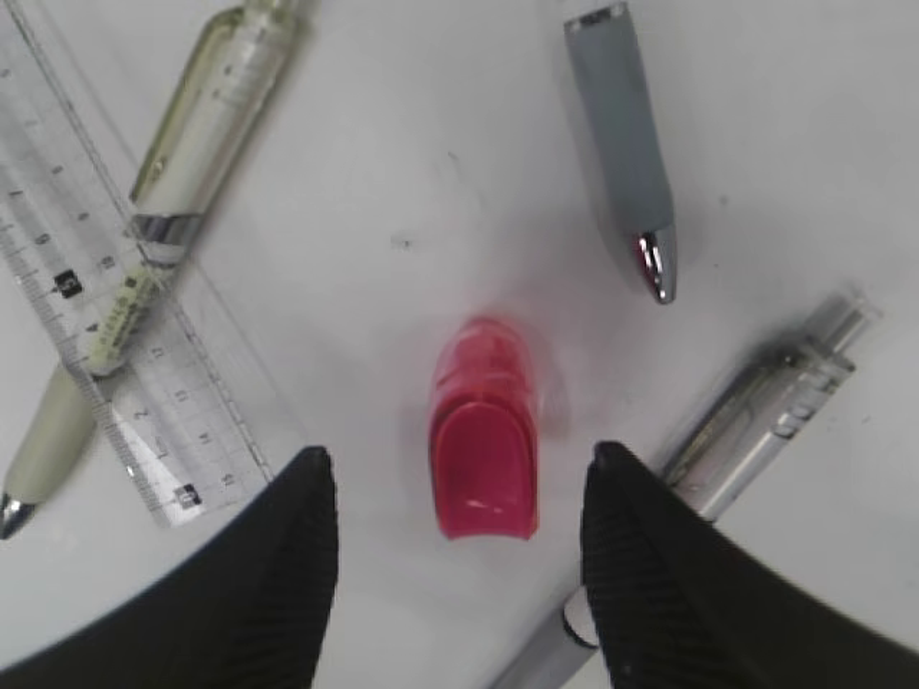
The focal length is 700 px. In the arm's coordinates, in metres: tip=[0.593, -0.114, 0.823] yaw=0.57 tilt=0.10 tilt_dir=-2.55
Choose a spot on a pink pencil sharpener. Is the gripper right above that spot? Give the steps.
Pink pencil sharpener: pixel (487, 432)
Where the gripper would land: (455, 460)
Error right in the image ≈ 0.005 m
Error up in the image ≈ 0.006 m
Image right, in the arm's axes = (cos(yaw), sin(yaw)) = (cos(0.57), sin(0.57)) = (0.842, 0.540)
Image up, in the arm's axes = (-sin(yaw), cos(yaw)) = (-0.540, 0.842)
Move = error right · image right + error up · image up = 0.005 · (0.842, 0.540) + 0.006 · (-0.540, 0.842) = (0.001, 0.008) m
New position = tip + move = (0.593, -0.114) + (0.001, 0.008) = (0.594, -0.106) m
Distance to move = √(0.001² + 0.008²) = 0.008 m
Lined up (within 0.02 m)? 0.008 < 0.02, so yes
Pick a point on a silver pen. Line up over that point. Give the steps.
Silver pen: pixel (761, 404)
Where the gripper would land: (455, 460)
Error right in the image ≈ 0.061 m
Error up in the image ≈ -0.002 m
Image right, in the arm's axes = (cos(yaw), sin(yaw)) = (cos(0.57), sin(0.57)) = (0.842, 0.540)
Image up, in the arm's axes = (-sin(yaw), cos(yaw)) = (-0.540, 0.842)
Move = error right · image right + error up · image up = 0.061 · (0.842, 0.540) + (-0.002) · (-0.540, 0.842) = (0.052, 0.031) m
New position = tip + move = (0.593, -0.114) + (0.052, 0.031) = (0.645, -0.083) m
Distance to move = √(0.052² + 0.031²) = 0.061 m
Lined up to begin with (within 0.02 m)? 0.061 ≥ 0.02, so no
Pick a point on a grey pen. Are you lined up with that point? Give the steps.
Grey pen: pixel (625, 129)
Where the gripper would land: (455, 460)
Error right in the image ≈ 0.028 m
Error up in the image ≈ 0.052 m
Image right, in the arm's axes = (cos(yaw), sin(yaw)) = (cos(0.57), sin(0.57)) = (0.842, 0.540)
Image up, in the arm's axes = (-sin(yaw), cos(yaw)) = (-0.540, 0.842)
Move = error right · image right + error up · image up = 0.028 · (0.842, 0.540) + 0.052 · (-0.540, 0.842) = (-0.005, 0.059) m
New position = tip + move = (0.593, -0.114) + (-0.005, 0.059) = (0.588, -0.055) m
Distance to move = √((-0.005)² + 0.059²) = 0.059 m
Lined up (within 0.02 m)? 0.059 ≥ 0.02, so no
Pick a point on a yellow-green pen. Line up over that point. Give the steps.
Yellow-green pen: pixel (203, 129)
Where the gripper would land: (455, 460)
Error right in the image ≈ -0.050 m
Error up in the image ≈ 0.050 m
Image right, in the arm's axes = (cos(yaw), sin(yaw)) = (cos(0.57), sin(0.57)) = (0.842, 0.540)
Image up, in the arm's axes = (-sin(yaw), cos(yaw)) = (-0.540, 0.842)
Move = error right · image right + error up · image up = -0.050 · (0.842, 0.540) + 0.050 · (-0.540, 0.842) = (-0.069, 0.015) m
New position = tip + move = (0.593, -0.114) + (-0.069, 0.015) = (0.524, -0.099) m
Distance to move = √((-0.069)² + 0.015²) = 0.071 m
Lined up to begin with (within 0.02 m)? 0.071 ≥ 0.02, so no
